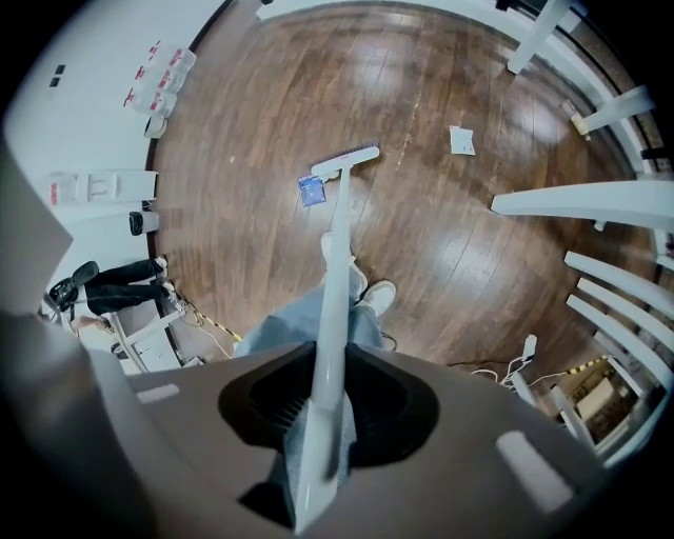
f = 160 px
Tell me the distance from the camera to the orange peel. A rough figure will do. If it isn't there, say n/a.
n/a
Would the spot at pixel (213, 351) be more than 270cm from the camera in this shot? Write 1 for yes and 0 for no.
0
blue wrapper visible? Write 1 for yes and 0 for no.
1
